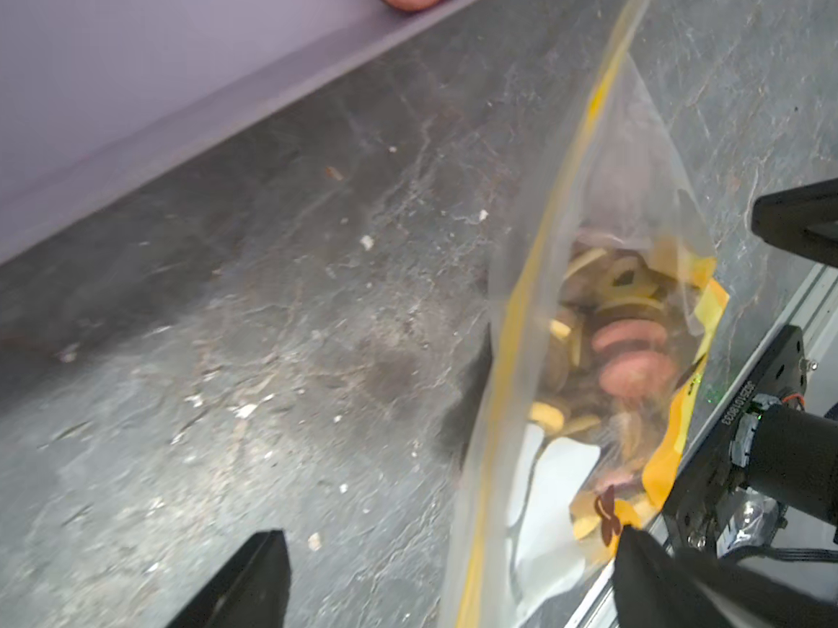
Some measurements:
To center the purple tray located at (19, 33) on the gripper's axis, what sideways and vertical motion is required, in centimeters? Left 9.7 cm, up 8.7 cm.
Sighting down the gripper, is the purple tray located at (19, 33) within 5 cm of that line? no
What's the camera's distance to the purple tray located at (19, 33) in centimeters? About 10.9 cm.
